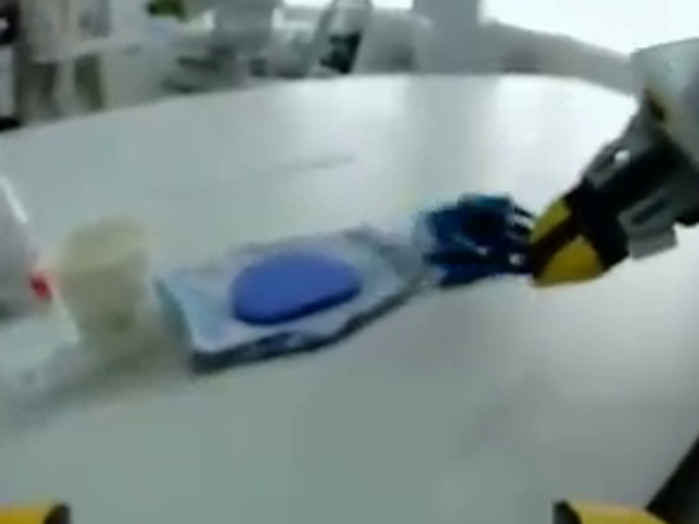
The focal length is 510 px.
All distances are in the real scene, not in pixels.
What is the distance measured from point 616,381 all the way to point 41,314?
0.403 metres

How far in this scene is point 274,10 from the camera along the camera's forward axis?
2.908 metres

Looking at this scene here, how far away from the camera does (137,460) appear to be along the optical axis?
0.848ft

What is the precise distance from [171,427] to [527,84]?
5.322 ft

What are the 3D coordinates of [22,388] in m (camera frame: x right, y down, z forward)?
(-0.227, 0.086, 0.294)

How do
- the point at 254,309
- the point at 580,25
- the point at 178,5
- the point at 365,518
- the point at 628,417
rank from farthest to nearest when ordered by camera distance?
the point at 178,5, the point at 580,25, the point at 254,309, the point at 628,417, the point at 365,518

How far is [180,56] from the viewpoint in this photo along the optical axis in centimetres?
301.0

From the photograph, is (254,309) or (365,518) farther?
(254,309)

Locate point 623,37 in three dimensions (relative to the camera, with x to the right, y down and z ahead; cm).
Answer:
(137.7, -113.0, 209.2)

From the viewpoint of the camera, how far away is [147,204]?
22.50 inches

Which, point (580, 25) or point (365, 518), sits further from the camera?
point (580, 25)

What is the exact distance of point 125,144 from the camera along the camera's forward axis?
0.786 meters

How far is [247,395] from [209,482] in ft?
0.236

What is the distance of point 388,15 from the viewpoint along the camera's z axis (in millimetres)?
2447

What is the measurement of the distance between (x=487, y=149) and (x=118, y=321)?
26.81 inches

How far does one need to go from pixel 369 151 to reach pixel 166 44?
108.28 inches

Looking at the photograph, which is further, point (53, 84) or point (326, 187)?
point (53, 84)

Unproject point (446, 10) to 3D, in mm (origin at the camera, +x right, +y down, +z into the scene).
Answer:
(635, -1592, 2912)

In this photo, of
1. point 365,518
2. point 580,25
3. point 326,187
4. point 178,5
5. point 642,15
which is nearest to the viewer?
point 365,518

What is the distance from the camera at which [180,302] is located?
0.358m

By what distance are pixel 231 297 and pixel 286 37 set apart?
2841mm

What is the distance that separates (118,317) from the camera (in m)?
0.310

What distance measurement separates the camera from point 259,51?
2.804m
